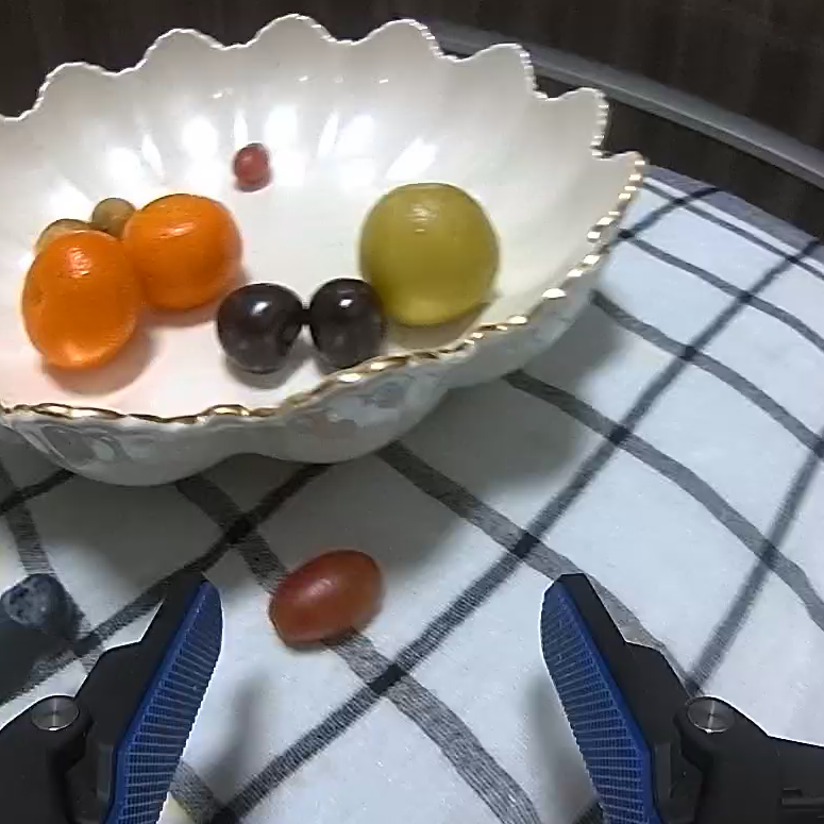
Width-wise, the red grape at pixel <324, 597> comes in at 2.9 centimeters.
A string stretched from the white scalloped bowl at pixel <457, 368> to the blueberry at pixel <34, 604> would measure 11.9 centimeters.
From the look of it, the white scalloped bowl at pixel <457, 368> is 13.9 centimeters from the camera.
